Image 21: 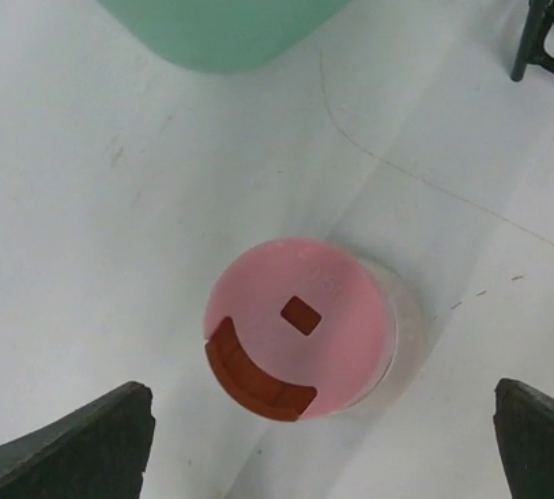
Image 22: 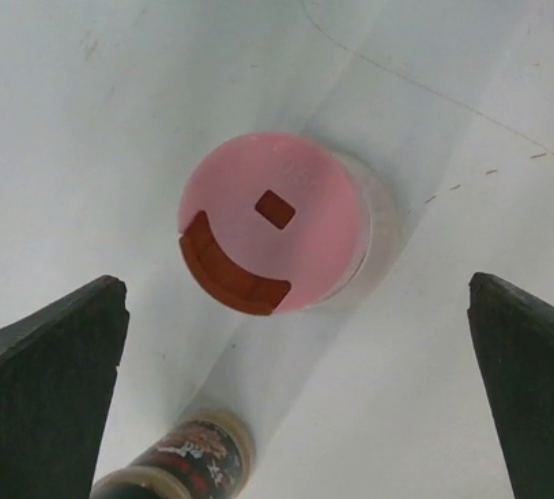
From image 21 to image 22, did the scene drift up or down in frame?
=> up
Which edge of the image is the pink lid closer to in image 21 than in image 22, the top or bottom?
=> bottom
